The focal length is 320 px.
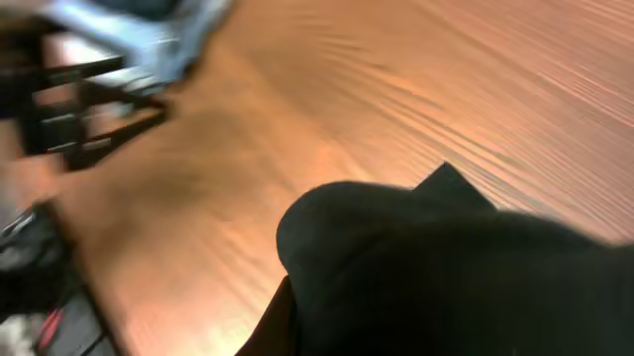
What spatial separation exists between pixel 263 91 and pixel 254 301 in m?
0.28

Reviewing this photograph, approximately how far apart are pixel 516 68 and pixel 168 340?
52.1cm

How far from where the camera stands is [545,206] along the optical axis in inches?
12.59

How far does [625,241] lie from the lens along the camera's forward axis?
296 millimetres

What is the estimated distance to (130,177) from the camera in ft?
1.55

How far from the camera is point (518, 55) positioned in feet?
1.21

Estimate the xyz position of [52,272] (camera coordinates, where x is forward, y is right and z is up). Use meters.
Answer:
(0.411, -0.339, -0.124)

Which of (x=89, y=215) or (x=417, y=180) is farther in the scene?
(x=89, y=215)

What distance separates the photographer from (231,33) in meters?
0.50

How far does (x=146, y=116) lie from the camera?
0.26 meters

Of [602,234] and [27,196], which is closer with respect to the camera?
[602,234]

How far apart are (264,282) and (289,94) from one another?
245 mm

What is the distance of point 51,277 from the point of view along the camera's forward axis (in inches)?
16.05

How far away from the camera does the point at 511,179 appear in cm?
33.5

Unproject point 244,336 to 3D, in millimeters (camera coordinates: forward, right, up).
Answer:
(364, -80, -183)

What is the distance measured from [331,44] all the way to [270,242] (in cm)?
27.7

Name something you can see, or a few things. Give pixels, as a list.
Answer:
- black garment (446, 277)

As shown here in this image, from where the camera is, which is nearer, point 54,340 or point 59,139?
point 59,139
